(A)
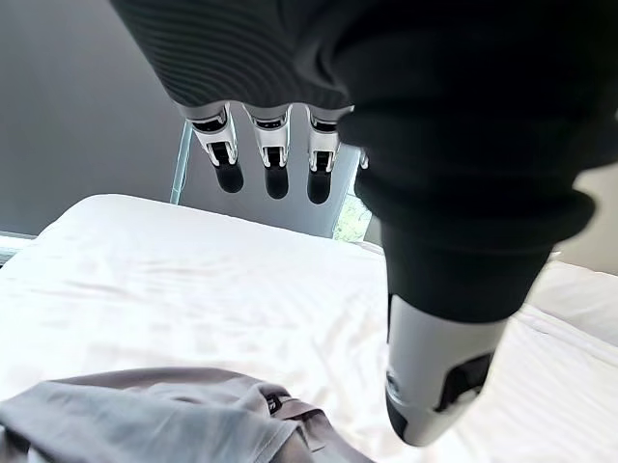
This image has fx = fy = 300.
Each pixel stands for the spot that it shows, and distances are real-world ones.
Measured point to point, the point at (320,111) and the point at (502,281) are 99 mm apart.
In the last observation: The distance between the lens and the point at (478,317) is 70 mm.
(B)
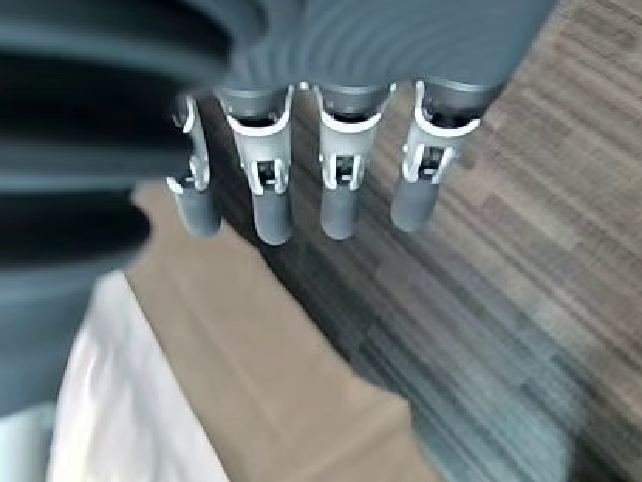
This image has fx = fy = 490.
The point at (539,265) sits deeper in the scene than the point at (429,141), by 517 mm.
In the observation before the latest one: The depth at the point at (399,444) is 283 mm.
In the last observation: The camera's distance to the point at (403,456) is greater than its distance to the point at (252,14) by 415 mm.
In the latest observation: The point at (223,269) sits 569 mm from the camera.
